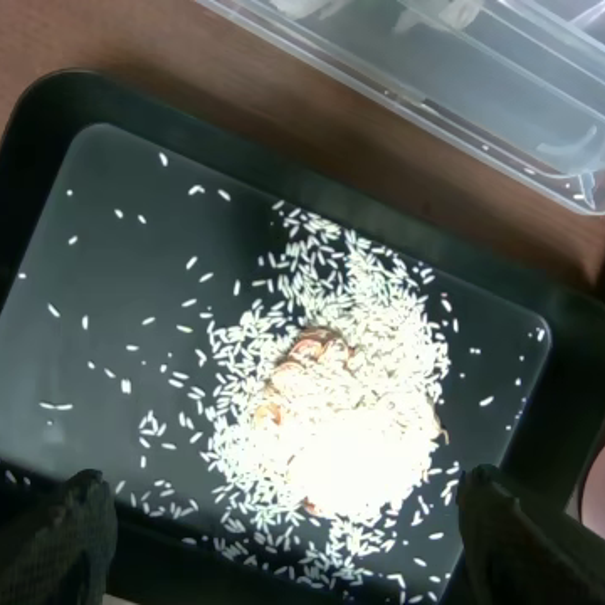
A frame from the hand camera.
Q1. Find the gripper displacement, left-right and up-down in the camera view, that aligns it with the black tray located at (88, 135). A rough figure will do. Answer in a sentence.
A1. Relative to where the gripper currently aims, the black tray lies 8 centimeters left and 3 centimeters up.

Q2. How much further along its pointing direction must the tool tip go to reach the level of the black tray? A rough figure will do. Answer in a sentence.
A2. In the gripper's forward direction, the gap from the tips to the black tray measures 18 centimeters.

